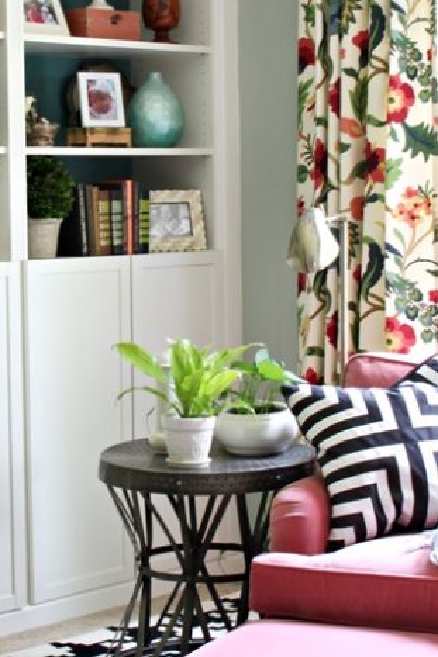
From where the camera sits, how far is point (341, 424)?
3749 mm

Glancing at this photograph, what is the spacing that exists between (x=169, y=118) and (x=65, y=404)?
105 cm

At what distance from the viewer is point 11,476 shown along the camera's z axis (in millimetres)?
4612

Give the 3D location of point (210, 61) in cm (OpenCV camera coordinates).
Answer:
(-3, -91, 514)

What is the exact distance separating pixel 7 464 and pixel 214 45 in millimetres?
1597

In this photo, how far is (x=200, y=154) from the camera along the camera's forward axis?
5.14m

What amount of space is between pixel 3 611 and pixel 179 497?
3.22ft

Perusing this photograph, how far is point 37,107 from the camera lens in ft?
16.6

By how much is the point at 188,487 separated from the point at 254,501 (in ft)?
5.63

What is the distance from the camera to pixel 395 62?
4582 mm

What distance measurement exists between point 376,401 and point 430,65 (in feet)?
4.18

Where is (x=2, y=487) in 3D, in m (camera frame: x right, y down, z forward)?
(-0.65, 0.48, 4.59)

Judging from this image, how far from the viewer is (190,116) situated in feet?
17.2

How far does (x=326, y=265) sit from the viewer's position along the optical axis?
4.22m

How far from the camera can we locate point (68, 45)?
15.8 feet

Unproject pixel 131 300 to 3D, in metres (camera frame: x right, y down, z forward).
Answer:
(-0.28, -0.09, 4.91)

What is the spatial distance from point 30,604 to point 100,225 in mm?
1209

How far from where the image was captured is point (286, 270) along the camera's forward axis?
202 inches
